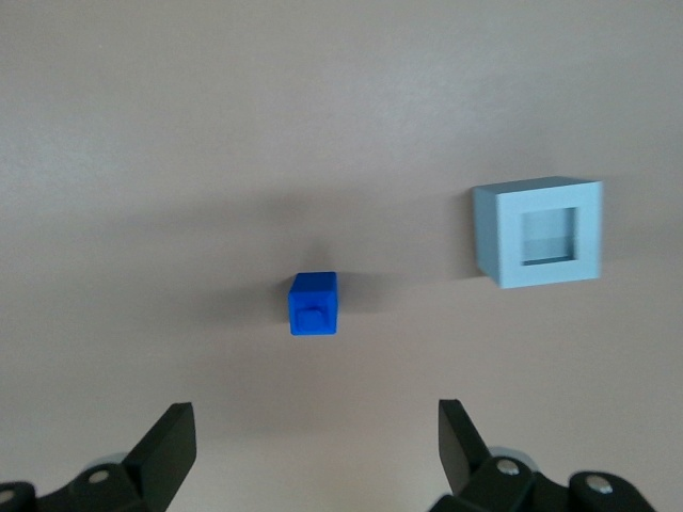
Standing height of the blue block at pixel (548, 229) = 8 centimeters
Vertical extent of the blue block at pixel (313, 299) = 7 centimeters
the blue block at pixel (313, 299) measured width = 5 centimeters
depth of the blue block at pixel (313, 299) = 40 centimeters
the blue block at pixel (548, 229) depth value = 39 centimeters
